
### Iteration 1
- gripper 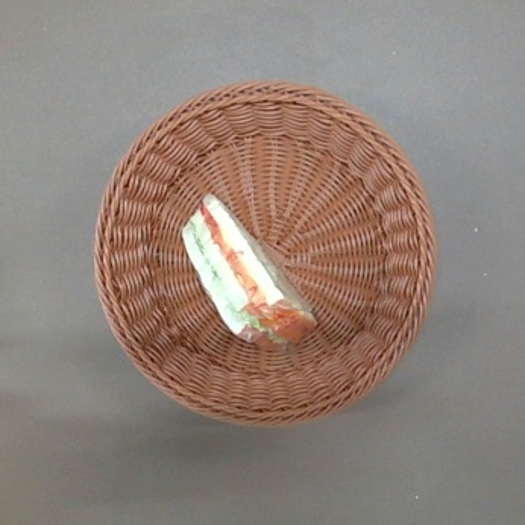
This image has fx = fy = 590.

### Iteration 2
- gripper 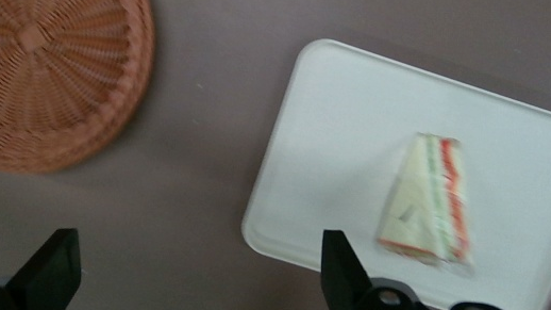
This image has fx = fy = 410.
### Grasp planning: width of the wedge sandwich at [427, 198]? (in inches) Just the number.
3.6

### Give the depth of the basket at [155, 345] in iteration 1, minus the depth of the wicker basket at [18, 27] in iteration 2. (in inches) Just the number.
3.0

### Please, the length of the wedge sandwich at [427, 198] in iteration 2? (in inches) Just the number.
6.2

